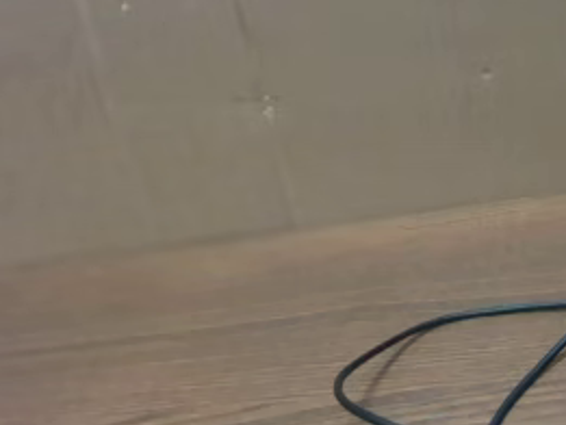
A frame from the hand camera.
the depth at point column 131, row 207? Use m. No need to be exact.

0.69 m

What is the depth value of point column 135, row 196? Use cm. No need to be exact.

69 cm

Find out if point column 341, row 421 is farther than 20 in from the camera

no

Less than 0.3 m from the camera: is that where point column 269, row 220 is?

no

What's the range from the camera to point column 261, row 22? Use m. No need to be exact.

0.60 m

